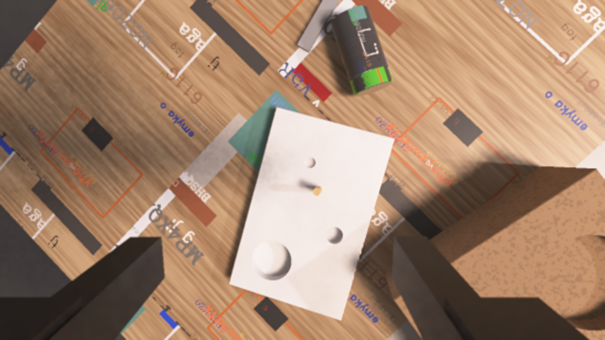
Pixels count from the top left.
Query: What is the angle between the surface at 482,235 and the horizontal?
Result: 89 deg
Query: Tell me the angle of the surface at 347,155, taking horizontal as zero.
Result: 0 deg
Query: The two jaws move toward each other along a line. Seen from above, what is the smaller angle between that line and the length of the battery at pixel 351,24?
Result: 72 deg
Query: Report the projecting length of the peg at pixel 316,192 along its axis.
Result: 0.018 m
